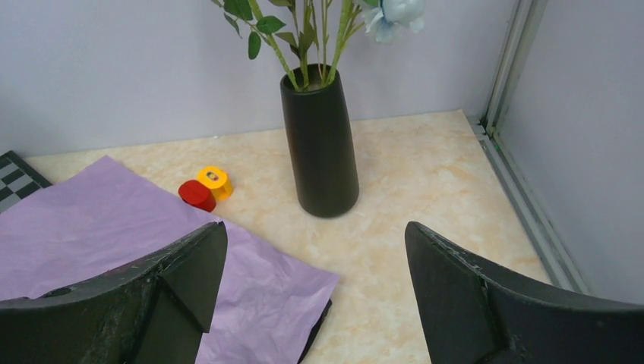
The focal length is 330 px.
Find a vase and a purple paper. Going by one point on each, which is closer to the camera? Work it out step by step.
Vase: pixel (316, 115), depth: about 38.0 cm
Purple paper: pixel (95, 221), depth: about 55.4 cm
Compare the depths: 38.0 < 55.4
Answer: vase
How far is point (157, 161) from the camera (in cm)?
65.3
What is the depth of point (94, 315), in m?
0.062
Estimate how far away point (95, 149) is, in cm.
70.7
